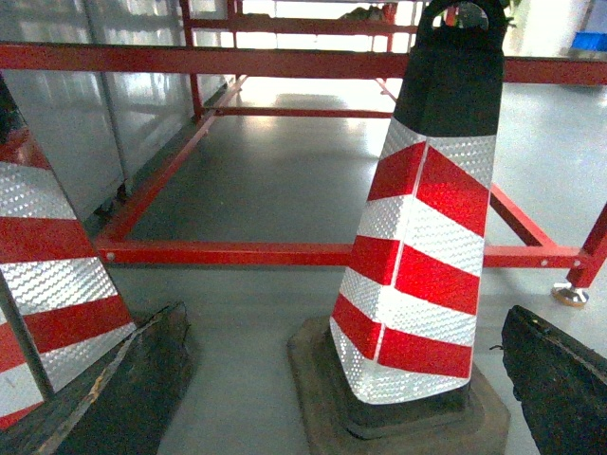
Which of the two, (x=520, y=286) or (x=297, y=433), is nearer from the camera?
(x=297, y=433)

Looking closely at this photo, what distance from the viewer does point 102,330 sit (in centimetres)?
59.2

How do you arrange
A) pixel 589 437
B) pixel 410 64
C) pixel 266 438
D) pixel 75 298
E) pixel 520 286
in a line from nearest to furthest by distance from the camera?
pixel 589 437
pixel 410 64
pixel 75 298
pixel 266 438
pixel 520 286

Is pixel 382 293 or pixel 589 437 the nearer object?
pixel 589 437

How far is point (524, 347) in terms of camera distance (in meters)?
0.091

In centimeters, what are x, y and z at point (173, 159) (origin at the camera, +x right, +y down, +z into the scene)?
(-50.1, -28.3, 139.5)

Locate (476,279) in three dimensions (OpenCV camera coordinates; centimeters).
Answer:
(23.4, 5.9, 54.1)

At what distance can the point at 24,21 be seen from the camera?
2.719 feet

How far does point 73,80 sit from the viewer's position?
100.7 cm

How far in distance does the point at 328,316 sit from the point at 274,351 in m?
0.150

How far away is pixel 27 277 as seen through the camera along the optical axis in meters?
0.476

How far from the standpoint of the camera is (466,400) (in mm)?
658

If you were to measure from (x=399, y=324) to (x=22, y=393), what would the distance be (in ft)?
1.650

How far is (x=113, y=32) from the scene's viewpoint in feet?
3.846

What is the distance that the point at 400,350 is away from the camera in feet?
1.864

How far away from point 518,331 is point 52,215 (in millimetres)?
567

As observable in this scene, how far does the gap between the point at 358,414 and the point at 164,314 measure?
2.017 feet
